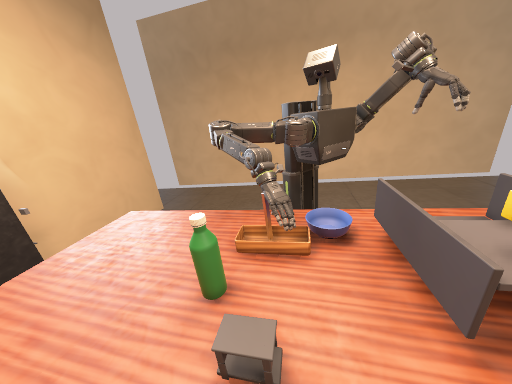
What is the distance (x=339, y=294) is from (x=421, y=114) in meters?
3.744

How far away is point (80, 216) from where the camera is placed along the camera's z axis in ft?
6.380

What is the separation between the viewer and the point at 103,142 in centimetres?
219.6

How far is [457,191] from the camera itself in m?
2.529

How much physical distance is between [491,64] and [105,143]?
509.5 centimetres

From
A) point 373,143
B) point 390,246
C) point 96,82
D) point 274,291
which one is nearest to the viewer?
point 274,291

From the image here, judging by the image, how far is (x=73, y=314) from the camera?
436mm

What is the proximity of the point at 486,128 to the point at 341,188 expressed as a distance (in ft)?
7.391

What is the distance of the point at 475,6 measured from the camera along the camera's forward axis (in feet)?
7.933

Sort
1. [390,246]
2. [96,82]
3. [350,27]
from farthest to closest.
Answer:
[350,27], [96,82], [390,246]

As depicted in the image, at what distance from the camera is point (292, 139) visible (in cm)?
75.8

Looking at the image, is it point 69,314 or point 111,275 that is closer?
point 69,314

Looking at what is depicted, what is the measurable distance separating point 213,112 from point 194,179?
1.467 m

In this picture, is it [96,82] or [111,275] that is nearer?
[111,275]

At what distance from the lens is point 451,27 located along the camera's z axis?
8.297 feet

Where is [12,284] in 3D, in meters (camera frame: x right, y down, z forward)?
(-0.713, 0.271, 0.557)

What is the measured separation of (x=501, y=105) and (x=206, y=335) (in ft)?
14.917

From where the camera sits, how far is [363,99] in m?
3.016

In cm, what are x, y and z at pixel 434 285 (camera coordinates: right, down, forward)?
(29.8, 15.6, 31.8)

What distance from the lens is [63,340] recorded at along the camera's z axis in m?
0.381

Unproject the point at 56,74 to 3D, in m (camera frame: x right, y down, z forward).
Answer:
(-1.872, -1.103, 1.786)

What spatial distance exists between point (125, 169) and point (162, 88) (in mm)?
2013

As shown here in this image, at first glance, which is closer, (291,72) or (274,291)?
(274,291)
